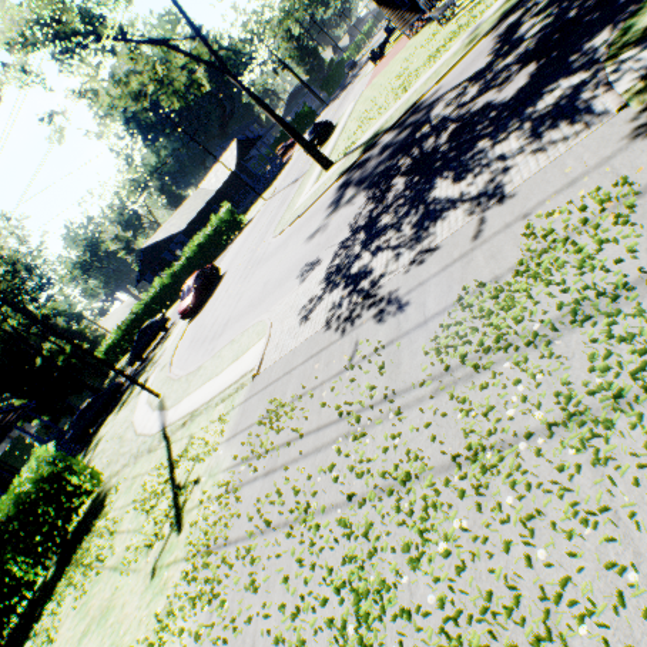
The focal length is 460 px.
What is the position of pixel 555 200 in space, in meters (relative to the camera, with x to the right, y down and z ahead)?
(3.45, -1.84, 6.45)

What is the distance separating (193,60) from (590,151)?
2384 centimetres

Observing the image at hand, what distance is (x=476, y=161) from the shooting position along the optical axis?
942cm

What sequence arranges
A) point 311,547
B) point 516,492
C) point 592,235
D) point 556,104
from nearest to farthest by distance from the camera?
1. point 516,492
2. point 592,235
3. point 311,547
4. point 556,104

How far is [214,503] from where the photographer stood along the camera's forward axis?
31.6 ft

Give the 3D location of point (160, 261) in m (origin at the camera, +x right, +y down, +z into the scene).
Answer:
(-19.72, -7.79, 56.12)

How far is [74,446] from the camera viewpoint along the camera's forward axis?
36135mm

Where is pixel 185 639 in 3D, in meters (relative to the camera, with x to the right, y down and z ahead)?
(-2.03, 4.67, 7.43)

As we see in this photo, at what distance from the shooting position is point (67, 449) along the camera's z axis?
35.0 meters

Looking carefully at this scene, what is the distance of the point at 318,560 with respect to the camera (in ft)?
19.7

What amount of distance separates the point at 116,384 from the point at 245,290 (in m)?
17.9

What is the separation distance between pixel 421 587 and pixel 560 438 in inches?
76.6

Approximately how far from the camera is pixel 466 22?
2105 cm

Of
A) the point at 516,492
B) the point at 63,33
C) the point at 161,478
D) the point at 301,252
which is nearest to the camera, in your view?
the point at 516,492

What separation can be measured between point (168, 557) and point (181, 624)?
2201mm

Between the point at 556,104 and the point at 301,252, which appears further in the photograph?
the point at 301,252

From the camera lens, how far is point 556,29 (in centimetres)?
1061

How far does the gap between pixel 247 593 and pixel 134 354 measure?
34861mm

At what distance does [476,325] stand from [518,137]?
4704 mm

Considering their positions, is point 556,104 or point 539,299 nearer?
point 539,299

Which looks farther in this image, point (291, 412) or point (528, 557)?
point (291, 412)

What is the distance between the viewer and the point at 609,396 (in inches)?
158

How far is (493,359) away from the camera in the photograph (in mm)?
5544
